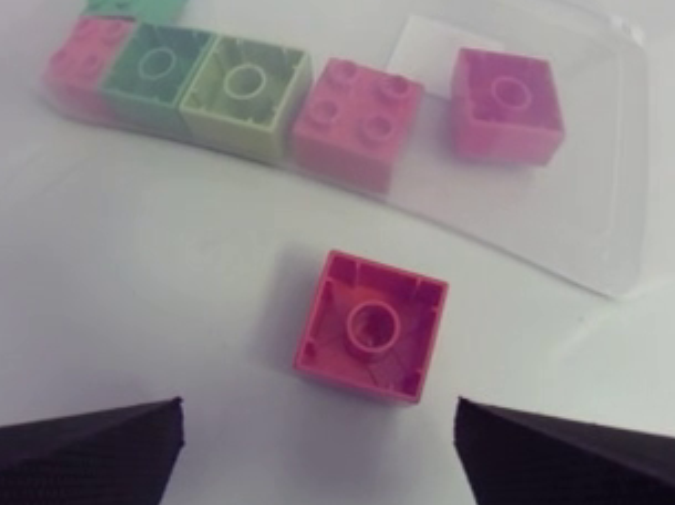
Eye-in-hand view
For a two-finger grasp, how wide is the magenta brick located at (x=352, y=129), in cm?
3.2 cm
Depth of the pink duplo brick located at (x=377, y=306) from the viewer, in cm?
13.0 cm
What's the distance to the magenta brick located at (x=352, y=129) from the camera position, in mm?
144 mm
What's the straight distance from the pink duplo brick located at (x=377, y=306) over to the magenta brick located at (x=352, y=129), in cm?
5.4 cm
